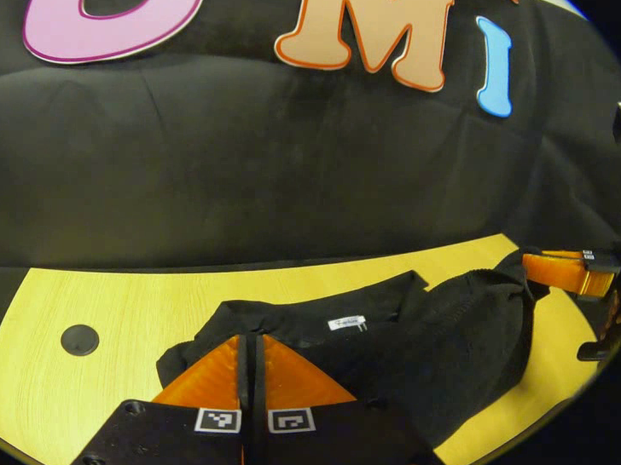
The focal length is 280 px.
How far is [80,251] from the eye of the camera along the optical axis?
0.934ft

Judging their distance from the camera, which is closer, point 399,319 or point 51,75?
point 51,75

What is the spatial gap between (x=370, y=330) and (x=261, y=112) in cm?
32.7

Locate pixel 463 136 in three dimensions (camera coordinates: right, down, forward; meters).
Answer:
(0.324, -0.204, 0.457)

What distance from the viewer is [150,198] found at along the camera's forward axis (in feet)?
0.97

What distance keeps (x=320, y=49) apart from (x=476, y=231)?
1.893 feet

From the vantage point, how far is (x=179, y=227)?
33.8cm

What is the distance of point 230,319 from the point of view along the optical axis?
0.896ft

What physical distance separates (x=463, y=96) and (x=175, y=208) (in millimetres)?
558

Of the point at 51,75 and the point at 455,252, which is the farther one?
the point at 455,252

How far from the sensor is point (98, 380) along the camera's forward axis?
172mm

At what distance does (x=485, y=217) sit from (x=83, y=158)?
78.7 centimetres

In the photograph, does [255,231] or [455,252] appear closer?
[255,231]

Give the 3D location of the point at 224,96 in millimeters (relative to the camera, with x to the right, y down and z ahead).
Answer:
(-94, -180, 266)

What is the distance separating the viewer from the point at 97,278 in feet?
0.96

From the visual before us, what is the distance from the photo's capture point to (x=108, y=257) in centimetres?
31.2

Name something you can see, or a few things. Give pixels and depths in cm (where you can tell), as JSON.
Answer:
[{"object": "small white tag", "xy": [347, 322], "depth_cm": 32.0}, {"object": "black garment", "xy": [443, 341]}, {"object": "yellow wooden table", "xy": [118, 324], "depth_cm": 24.5}]

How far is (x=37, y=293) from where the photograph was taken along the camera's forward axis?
22.0 centimetres
